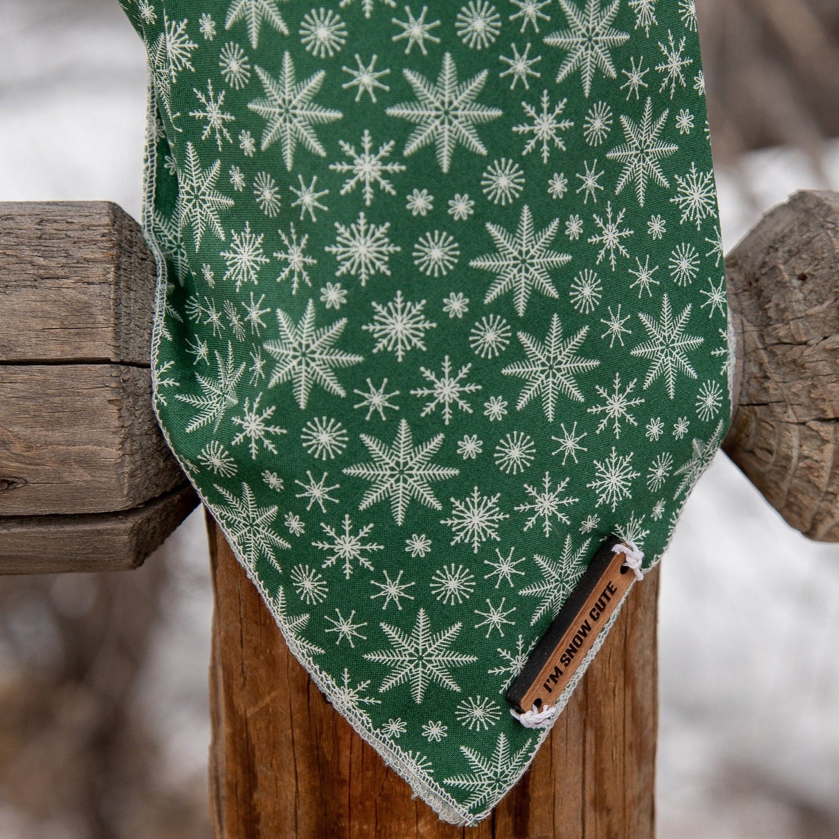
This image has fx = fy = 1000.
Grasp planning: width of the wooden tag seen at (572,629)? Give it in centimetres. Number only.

1.2

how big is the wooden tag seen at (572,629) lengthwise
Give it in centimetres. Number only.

5.0

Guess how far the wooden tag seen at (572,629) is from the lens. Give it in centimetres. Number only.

25.5

